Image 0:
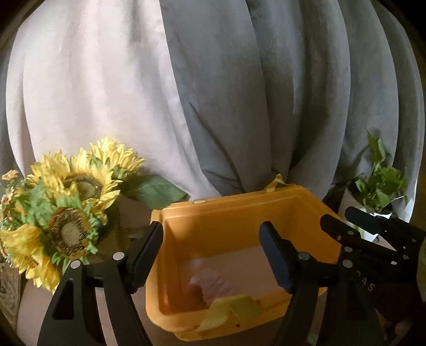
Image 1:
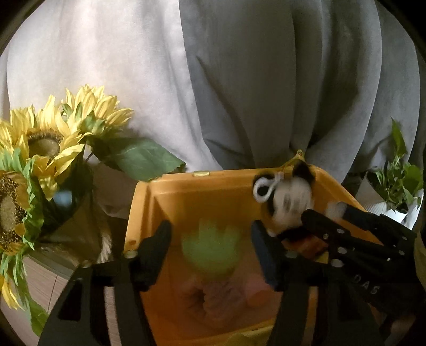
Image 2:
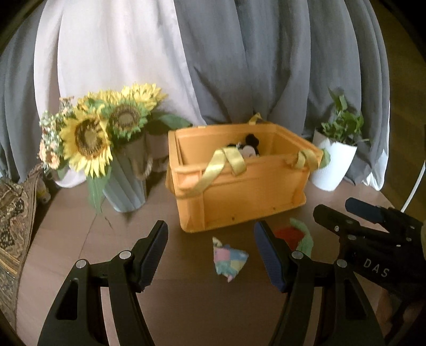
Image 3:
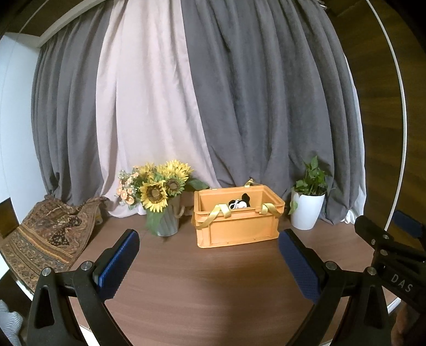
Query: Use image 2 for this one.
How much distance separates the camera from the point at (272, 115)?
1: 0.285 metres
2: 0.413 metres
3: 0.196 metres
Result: 2
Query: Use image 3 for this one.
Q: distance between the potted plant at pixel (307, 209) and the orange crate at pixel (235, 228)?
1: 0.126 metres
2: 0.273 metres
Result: 2
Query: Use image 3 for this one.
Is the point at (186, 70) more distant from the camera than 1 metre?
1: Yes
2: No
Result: 2
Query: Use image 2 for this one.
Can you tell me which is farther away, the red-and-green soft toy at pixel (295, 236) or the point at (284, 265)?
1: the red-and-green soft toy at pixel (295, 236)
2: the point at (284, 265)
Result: 1
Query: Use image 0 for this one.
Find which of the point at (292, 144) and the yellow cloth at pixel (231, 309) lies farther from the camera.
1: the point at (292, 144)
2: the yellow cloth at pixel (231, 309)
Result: 1
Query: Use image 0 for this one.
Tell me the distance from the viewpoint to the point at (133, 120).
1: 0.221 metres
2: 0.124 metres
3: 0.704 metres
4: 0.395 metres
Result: 1
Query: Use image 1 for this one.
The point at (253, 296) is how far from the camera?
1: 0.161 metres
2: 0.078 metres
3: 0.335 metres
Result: 1
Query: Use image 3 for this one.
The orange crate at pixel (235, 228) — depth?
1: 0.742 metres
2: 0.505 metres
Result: 2
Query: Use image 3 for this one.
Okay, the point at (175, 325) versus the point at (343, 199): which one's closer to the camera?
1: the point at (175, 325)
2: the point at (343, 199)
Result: 1
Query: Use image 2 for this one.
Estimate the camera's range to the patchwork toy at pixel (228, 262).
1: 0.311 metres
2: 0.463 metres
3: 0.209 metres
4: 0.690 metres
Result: 3
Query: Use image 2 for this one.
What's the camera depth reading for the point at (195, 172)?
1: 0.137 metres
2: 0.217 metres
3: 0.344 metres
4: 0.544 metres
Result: 2
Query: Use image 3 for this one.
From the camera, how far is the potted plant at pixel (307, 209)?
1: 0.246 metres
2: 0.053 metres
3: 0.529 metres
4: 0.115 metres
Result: 3
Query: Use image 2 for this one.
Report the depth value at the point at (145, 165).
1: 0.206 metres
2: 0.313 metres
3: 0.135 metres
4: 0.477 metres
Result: 2
